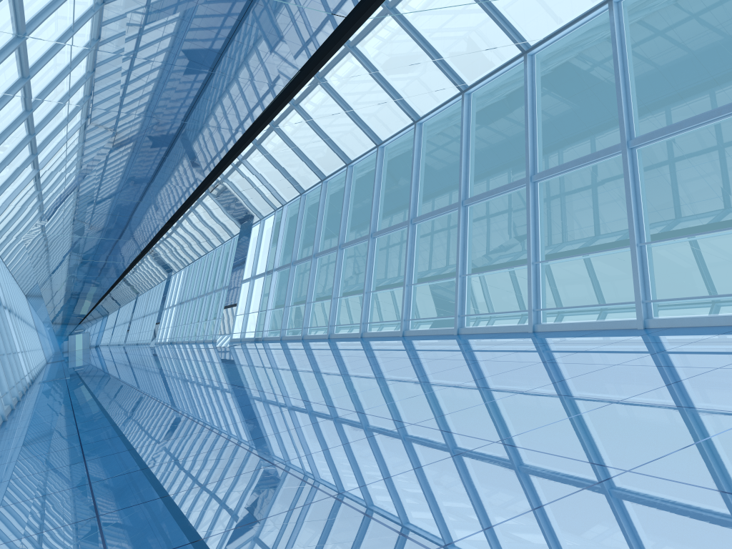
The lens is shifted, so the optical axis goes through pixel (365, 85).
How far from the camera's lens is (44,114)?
8.84 m

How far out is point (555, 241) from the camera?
45543 mm

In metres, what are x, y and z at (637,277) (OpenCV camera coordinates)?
(3.31, 2.32, 7.35)

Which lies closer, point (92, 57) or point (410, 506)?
point (410, 506)

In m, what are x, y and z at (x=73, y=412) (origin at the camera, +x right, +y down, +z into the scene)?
(-4.18, 4.66, 8.65)

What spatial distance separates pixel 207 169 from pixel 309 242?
27.4 metres

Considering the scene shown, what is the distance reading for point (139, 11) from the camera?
6.09 meters

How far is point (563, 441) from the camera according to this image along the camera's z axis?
3229mm

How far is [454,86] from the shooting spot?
1156 cm

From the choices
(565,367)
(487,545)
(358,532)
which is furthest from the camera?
(565,367)

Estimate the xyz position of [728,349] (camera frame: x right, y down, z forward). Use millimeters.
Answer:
(2974, 2164, 4961)

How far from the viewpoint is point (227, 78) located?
7593 mm

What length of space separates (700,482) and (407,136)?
1636 inches

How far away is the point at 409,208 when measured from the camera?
13.2 metres

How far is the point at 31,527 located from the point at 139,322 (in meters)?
56.3

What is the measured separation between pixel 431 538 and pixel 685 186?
56720 millimetres

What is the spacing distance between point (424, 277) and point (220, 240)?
14567 mm

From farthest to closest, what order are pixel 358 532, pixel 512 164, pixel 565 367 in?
pixel 512 164 → pixel 565 367 → pixel 358 532

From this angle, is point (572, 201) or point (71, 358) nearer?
point (71, 358)

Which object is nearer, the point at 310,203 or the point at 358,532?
the point at 358,532

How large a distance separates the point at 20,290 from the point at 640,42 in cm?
5258

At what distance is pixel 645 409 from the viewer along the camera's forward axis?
11.8 ft

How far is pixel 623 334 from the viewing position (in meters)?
6.89
